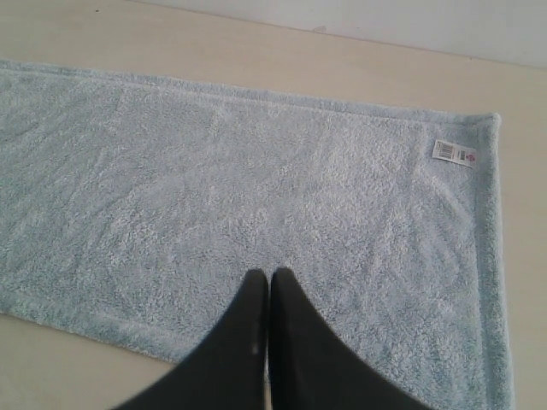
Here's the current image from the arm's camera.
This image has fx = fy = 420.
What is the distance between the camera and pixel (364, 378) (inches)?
2.7 inches.
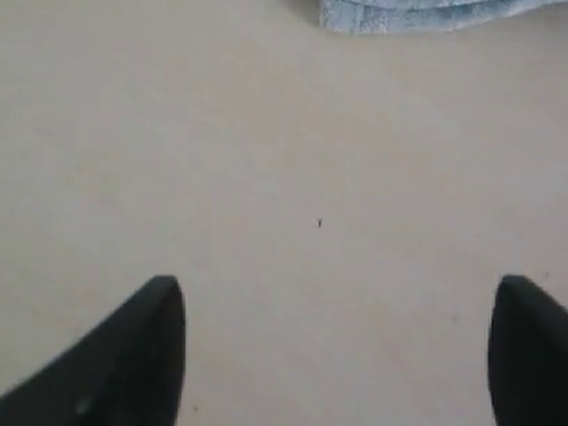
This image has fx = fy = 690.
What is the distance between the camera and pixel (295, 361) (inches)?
13.0 inches.
